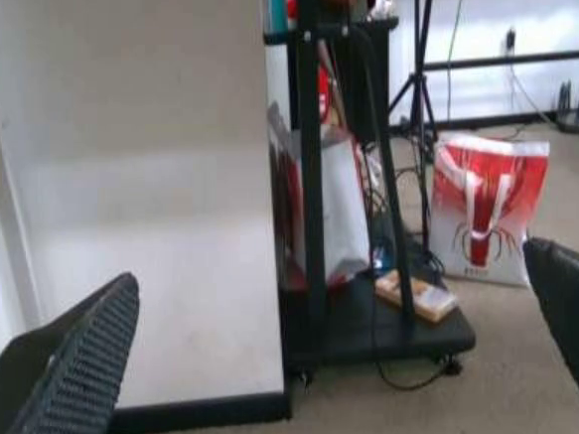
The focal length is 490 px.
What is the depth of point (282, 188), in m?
1.16
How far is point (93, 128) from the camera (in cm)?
80.7
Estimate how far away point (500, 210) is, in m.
1.30
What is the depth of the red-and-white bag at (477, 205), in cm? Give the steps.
Physical size ≈ 26.3 cm
Opposite edges: (432, 200), (533, 213)
Size in pixels = √((533 - 432)² + (213 - 200)²) = 102 px
Distance = focal length · physical size / size in pixels = 490 · 26.3 / 102 = 126.3 cm
